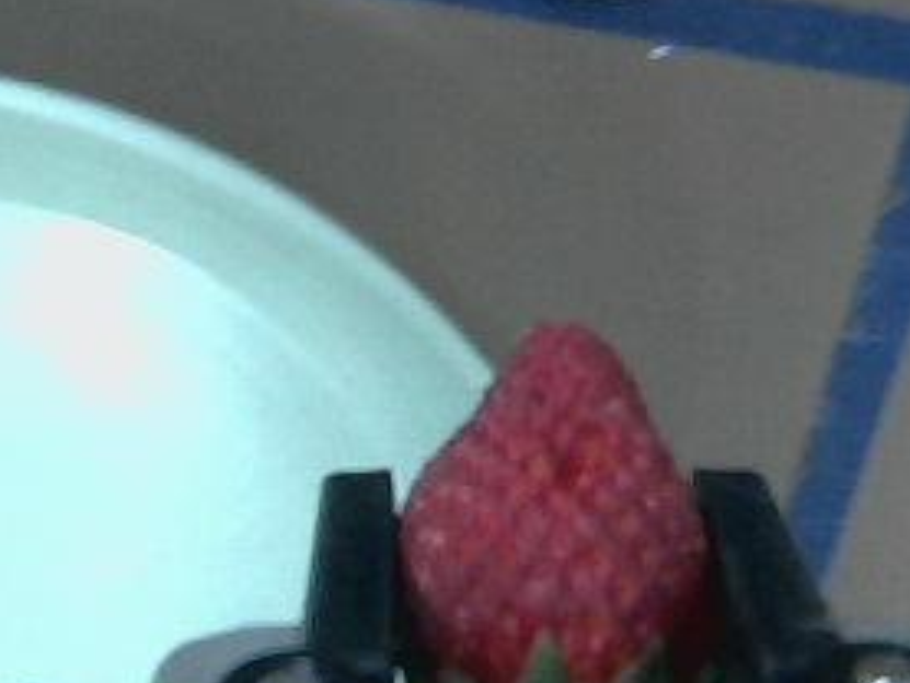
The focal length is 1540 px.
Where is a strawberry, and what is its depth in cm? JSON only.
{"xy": [560, 599], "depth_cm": 13.3}
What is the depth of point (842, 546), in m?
0.243
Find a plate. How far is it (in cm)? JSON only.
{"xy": [21, 352], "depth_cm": 22.6}
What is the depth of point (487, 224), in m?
0.221
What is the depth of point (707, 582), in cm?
14.1
